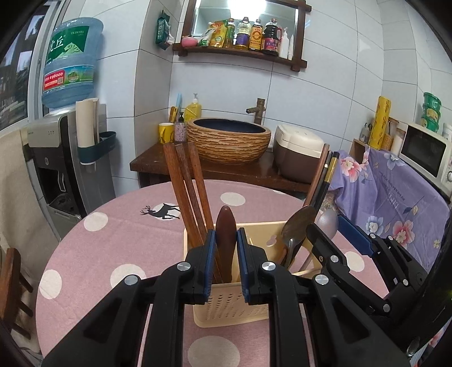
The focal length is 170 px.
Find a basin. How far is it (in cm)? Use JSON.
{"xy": [222, 140], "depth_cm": 61.9}
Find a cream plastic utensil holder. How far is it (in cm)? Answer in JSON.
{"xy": [225, 308], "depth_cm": 15.2}
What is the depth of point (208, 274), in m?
0.07
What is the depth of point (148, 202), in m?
0.43
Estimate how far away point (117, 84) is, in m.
0.53
